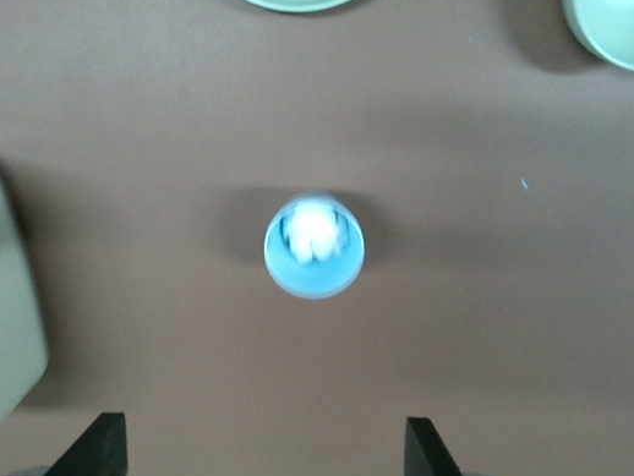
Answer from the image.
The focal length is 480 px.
- If I drew a straight line from the surface at (262,214) to the pale cup @ (316,246), how long would it be (meters)? A rough figure will do.
- The direct distance between the surface at (262,214) and the pale cup @ (316,246) works out to 0.06 metres.
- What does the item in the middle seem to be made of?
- Probably plastic
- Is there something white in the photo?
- Yes, there is
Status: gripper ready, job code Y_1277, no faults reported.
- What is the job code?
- The job code is Y_1277.
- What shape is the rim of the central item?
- The rim is round.
- Given the surface at (624,427) and the surface at (180,1), return the one farther from the camera.
- In terms of distance to the camera, between the surface at (624,427) and the surface at (180,1) the larger belongs to the surface at (624,427).
